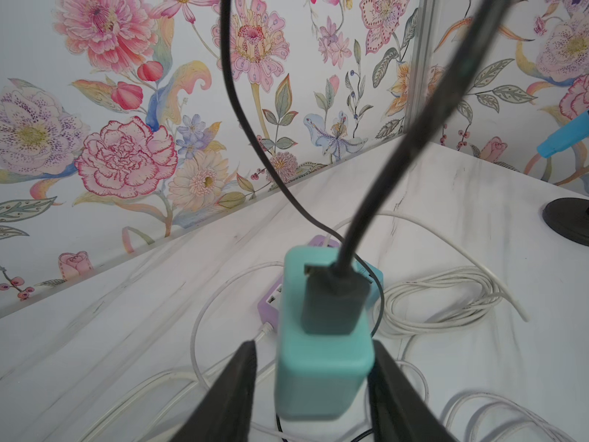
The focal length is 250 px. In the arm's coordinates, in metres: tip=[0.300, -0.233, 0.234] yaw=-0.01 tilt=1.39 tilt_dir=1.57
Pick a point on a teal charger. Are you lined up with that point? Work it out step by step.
Teal charger: pixel (323, 382)
Spot straight below the gripper: (312, 355)
Gap right in the image ≈ 0.004 m
Gap up in the image ≈ -0.014 m
Image right, in the arm's axes = (cos(yaw), sin(yaw)) = (cos(-0.01), sin(-0.01)) = (1.000, -0.010)
Image up, in the arm's axes = (-sin(yaw), cos(yaw)) = (0.010, 1.000)
Move = gap right × image right + gap up × image up = 0.004 × (1.000, -0.010) + (-0.014) × (0.010, 1.000) = (0.004, -0.014) m
Goal = tip + move = (0.300, -0.233) + (0.004, -0.014) = (0.304, -0.247) m
Distance to move = √(0.004² + (-0.014)²) = 0.015 m
Lined up (within 0.02 m)? 0.015 < 0.02, so yes
